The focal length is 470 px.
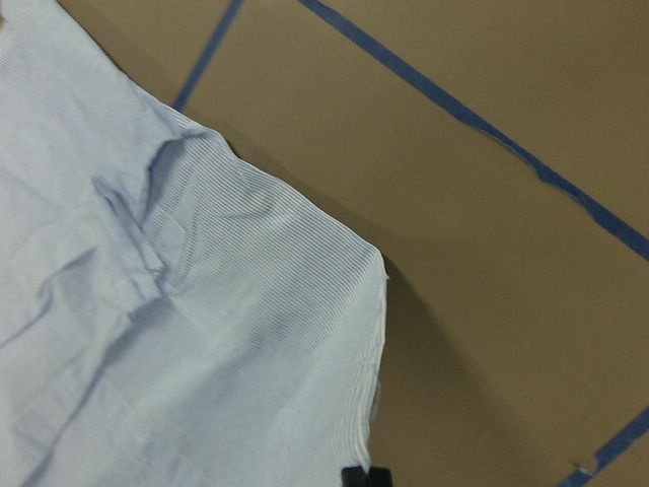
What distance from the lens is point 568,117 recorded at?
288 mm

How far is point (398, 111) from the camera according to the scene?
32.4cm

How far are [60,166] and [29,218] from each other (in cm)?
6.3

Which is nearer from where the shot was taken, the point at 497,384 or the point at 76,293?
the point at 497,384

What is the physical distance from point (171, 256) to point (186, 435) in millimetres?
153

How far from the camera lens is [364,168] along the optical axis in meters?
0.336

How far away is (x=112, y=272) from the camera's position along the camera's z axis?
0.409 meters

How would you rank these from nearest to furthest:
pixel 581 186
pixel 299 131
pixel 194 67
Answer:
1. pixel 581 186
2. pixel 299 131
3. pixel 194 67

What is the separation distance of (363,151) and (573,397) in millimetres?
213

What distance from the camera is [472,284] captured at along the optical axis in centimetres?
31.6

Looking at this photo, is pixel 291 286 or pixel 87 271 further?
pixel 87 271

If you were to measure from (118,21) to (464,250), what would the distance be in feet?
1.124

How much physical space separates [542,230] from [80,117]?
0.383 metres

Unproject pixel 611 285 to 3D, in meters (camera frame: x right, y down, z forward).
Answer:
(0.175, 0.027, 0.287)

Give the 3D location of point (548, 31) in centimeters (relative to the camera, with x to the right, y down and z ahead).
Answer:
(13.7, -12.9, 28.8)

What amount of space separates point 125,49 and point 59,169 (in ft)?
0.411

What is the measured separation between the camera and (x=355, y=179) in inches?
13.33

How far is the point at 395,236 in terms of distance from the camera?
33.1 centimetres

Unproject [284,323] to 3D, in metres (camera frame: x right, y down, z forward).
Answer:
(-0.032, 0.063, 0.365)

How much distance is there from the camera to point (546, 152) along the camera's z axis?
0.294m

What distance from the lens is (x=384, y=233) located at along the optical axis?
1.097ft

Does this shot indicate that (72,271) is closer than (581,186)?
No

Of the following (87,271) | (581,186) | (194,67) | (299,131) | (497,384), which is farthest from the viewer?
(87,271)
